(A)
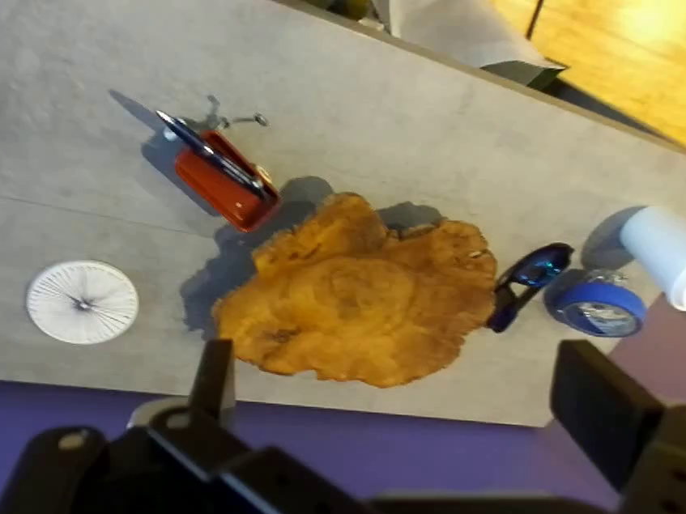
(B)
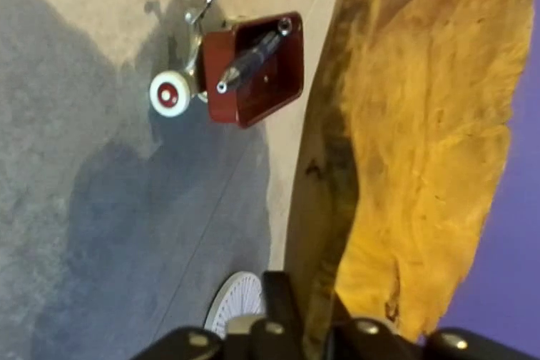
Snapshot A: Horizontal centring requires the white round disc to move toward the right.
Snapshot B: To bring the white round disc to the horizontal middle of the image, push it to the right.
